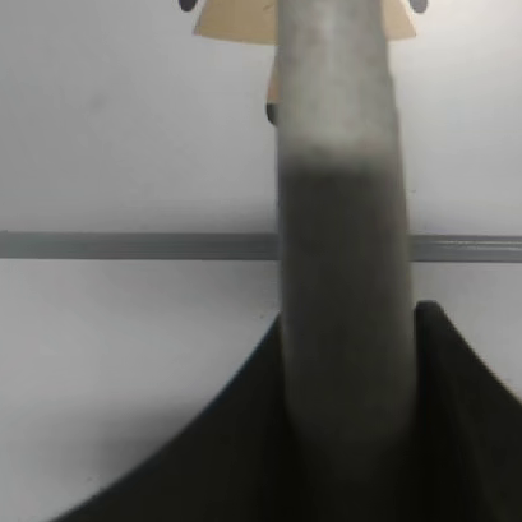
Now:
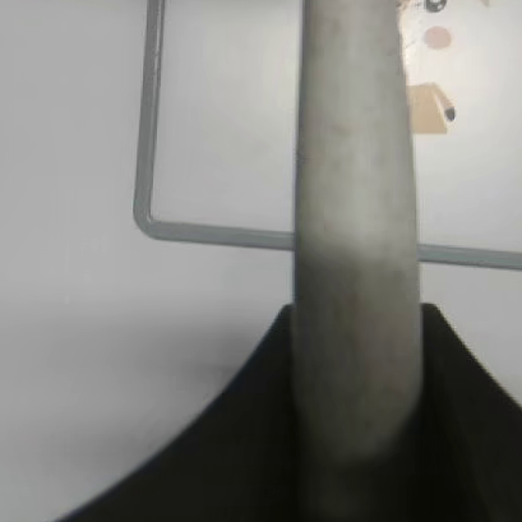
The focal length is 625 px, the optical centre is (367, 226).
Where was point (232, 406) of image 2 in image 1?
on the gripper
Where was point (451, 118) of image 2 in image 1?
[420, 8]
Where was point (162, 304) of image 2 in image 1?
[5, 347]
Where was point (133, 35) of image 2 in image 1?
out of view
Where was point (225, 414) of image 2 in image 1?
on the gripper
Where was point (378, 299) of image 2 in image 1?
moved
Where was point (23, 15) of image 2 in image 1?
out of view
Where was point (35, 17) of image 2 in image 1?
out of view
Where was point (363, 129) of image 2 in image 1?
moved
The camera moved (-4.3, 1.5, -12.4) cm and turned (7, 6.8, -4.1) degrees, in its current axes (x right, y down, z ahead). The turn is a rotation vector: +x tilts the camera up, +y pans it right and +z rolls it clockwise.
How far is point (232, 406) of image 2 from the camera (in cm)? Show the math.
Same point in image 1: it moves with the camera, so can't triangulate
Depth by eye ≈ 8.5 cm
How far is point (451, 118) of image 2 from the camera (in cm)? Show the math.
Same point in image 1: (420, 8)
Lens distortion: small
Corrected for the turn = (420, 8) rotated by (-7, -6.8, 4.1) degrees = (357, 93)
Shift in x = 357 − 451 = -94 px
Pixels from centre = 357 − 367 = -10 px
Depth = (focal length × move right − pixels from centre × move ahead) ÷ shift = (625 × (-4.3) − (-10) × (-12.4)) ÷ (-94) = (-2687.5 − 124) ÷ (-94) = -2811.5 ÷ (-94) = 29.9 cm
